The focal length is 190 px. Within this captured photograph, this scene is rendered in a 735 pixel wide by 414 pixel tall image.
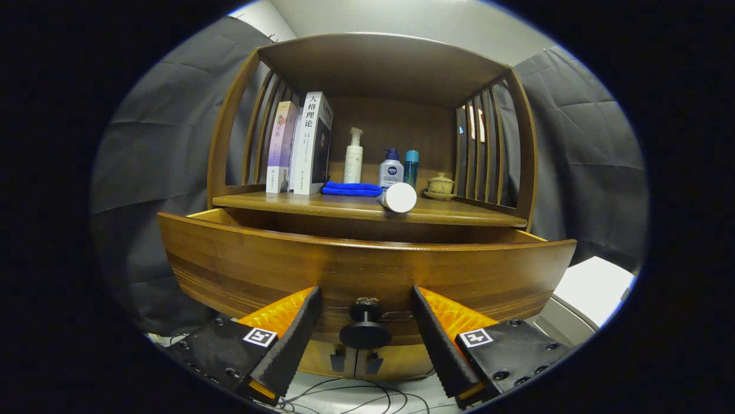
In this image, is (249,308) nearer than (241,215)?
Yes

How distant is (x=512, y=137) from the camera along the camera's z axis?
0.93 metres

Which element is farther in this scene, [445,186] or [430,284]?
[445,186]

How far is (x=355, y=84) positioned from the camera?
0.46 m

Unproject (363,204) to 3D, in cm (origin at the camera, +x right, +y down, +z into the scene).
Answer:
(-0.7, -0.5, 30.2)

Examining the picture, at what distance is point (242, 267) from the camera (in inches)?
5.66

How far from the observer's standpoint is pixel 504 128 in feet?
3.29

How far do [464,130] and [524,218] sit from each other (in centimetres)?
41.0

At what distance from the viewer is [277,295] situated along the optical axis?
14.7 cm

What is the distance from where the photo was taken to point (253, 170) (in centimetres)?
37.6

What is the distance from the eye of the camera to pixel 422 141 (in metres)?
0.57

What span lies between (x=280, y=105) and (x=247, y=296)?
423 mm

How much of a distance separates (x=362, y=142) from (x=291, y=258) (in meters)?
0.52

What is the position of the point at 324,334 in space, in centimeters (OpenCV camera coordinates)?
(-4.5, 14.6, 14.9)

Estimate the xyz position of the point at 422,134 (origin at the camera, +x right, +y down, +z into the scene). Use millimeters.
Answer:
(177, -275, 572)

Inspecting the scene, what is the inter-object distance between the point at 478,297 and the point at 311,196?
33.1 cm

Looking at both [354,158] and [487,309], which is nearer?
[487,309]

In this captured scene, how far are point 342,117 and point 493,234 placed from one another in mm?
570

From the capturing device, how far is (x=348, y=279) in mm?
142

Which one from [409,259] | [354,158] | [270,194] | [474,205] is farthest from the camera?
[354,158]

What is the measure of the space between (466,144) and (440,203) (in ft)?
0.80

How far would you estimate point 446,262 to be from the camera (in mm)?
140

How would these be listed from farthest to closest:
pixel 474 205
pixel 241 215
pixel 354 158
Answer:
pixel 354 158, pixel 474 205, pixel 241 215
